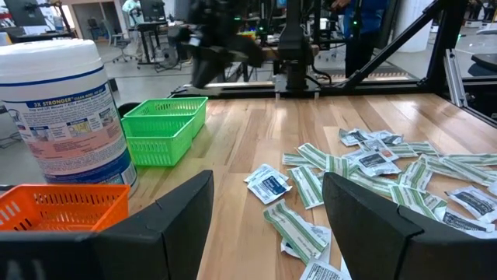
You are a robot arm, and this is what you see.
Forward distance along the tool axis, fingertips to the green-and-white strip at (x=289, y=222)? 156 mm or so.
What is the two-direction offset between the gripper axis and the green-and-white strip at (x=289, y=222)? The alignment correction needed for the green-and-white strip at (x=289, y=222) in gripper coordinates is 36 mm right and 139 mm down.
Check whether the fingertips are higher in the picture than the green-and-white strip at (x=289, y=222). Yes.
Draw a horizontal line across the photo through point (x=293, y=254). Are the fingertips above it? Yes.
